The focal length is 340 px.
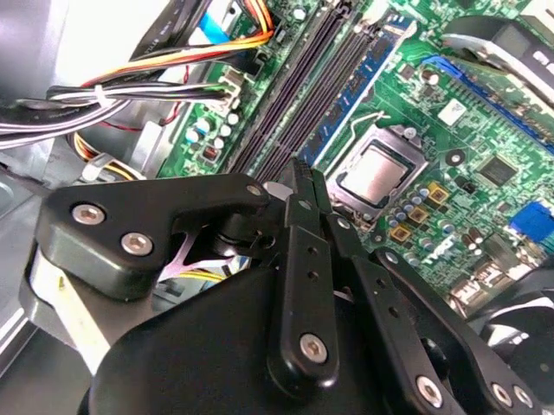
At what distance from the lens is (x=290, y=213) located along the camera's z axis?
0.381 feet

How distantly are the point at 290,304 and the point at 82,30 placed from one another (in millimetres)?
215

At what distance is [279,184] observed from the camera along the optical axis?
0.15 meters

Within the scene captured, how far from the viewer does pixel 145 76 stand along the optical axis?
0.15 meters

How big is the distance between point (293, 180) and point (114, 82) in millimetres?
90

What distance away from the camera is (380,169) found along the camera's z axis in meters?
0.22

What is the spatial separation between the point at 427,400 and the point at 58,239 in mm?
79

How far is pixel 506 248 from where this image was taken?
23.5cm

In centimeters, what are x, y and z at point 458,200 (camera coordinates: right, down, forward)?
(12.5, -0.3, 23.4)

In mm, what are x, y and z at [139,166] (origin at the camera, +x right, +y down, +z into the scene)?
(-92, -26, 232)

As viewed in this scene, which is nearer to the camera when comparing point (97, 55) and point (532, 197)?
point (97, 55)

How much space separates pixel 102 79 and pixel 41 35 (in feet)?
0.32

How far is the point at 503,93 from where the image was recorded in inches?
6.05

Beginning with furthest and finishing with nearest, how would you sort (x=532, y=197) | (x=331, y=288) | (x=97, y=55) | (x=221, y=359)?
(x=532, y=197), (x=97, y=55), (x=331, y=288), (x=221, y=359)

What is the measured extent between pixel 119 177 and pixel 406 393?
197 millimetres

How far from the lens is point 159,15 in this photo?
131mm

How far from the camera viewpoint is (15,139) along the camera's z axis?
147 millimetres

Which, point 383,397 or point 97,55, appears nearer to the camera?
point 383,397

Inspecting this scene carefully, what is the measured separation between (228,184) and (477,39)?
11.0cm

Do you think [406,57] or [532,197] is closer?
[406,57]

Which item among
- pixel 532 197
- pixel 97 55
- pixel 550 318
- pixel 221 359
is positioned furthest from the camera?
pixel 532 197

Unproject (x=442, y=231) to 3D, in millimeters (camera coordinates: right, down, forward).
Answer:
(120, 19, 246)

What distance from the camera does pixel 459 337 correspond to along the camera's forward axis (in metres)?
0.10
